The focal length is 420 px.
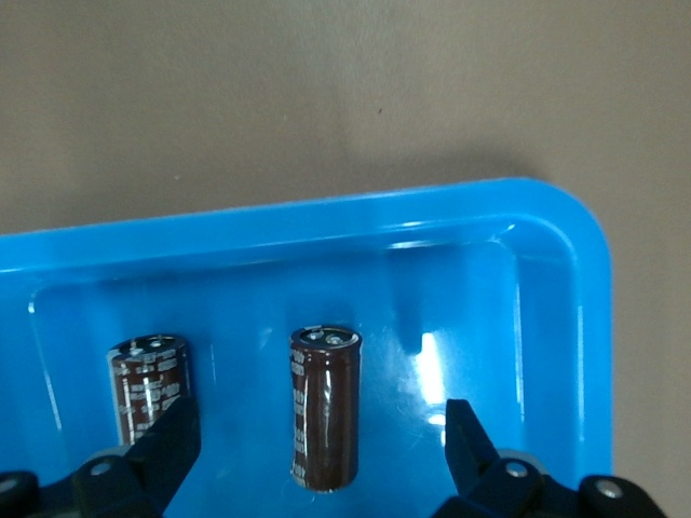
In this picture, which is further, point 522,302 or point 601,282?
point 522,302

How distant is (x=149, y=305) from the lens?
18.6cm

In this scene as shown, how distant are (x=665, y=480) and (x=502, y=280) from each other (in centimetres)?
12.9

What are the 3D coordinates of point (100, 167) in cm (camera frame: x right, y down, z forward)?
(-10.6, -4.1, 17.8)

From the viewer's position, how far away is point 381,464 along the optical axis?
197 millimetres

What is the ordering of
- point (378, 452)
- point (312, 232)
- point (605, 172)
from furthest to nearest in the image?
point (378, 452), point (605, 172), point (312, 232)

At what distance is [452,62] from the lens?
0.553 ft

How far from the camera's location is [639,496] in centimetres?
9.2

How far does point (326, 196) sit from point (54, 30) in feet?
0.42

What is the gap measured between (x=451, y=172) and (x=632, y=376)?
0.13 m

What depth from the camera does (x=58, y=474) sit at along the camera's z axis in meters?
0.19

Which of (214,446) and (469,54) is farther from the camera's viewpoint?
(214,446)

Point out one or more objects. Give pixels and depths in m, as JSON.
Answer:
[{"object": "tray floor", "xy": [475, 292], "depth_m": 0.183}, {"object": "brown capacitor", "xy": [325, 408], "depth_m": 0.161}]

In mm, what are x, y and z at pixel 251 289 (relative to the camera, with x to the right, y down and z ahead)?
(-43, 11, 184)

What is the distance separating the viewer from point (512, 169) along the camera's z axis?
0.17 meters

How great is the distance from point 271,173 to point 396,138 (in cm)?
5.4

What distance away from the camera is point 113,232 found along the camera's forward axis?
0.15 m

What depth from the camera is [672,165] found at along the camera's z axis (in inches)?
6.85
